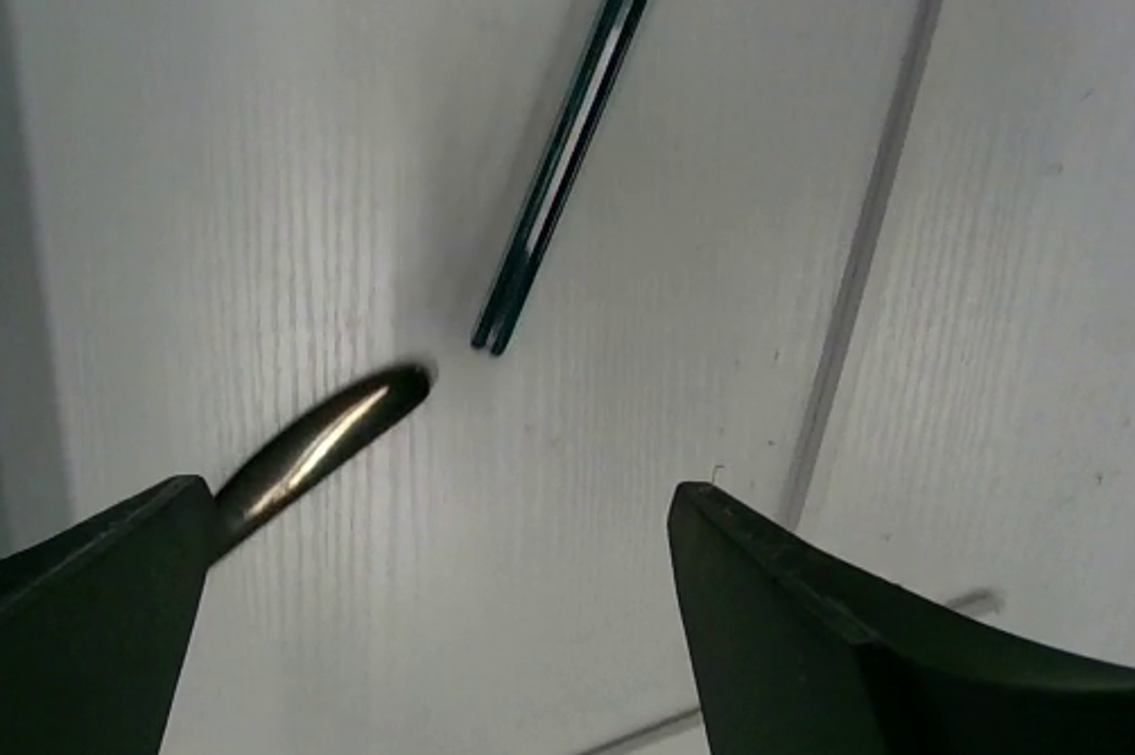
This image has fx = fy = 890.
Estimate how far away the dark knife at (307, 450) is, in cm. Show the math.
Real size ≈ 1.7 cm
Edges: (289, 426), (327, 476)
Size in pixels = √((327 − 289)² + (476 − 426)²) = 63 px
Distance from the camera = focal length × real size ÷ size in pixels = 890 × 1.7 ÷ 63 = 24.0 cm
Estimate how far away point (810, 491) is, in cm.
23.2
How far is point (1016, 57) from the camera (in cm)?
19.7
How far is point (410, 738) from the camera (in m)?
0.266
